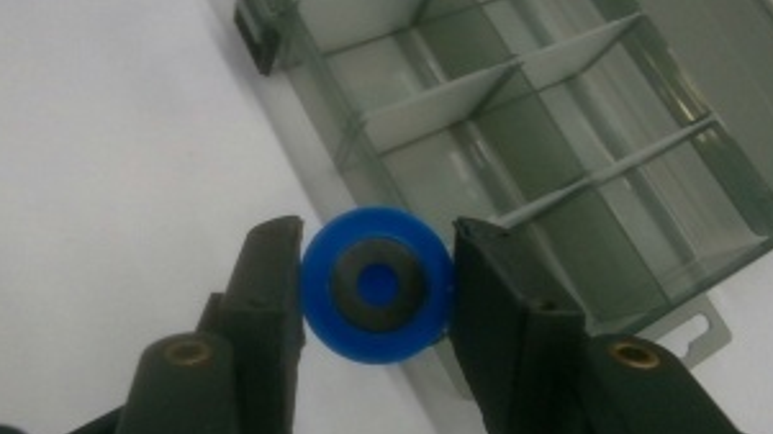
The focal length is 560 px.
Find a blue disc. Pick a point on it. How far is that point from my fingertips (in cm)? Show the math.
Where the fingertips would meet: pixel (368, 266), depth ≈ 11.2 cm
Blue disc: pixel (376, 242), depth ≈ 8.8 cm
Forward = object depth - fingertip depth = 8.8 - 11.2 = -2.4 cm
Right of the fingertips ≈ -0.1 cm
Down from the fingertips ≈ -0.5 cm
Total distance = √(forward² + right² + down²) = √((-2.4)² + (-0.1)² + (-0.5)²) = 2.5 cm
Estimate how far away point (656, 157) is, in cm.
23.6
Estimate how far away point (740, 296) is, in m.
0.231
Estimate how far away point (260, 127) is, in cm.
21.1
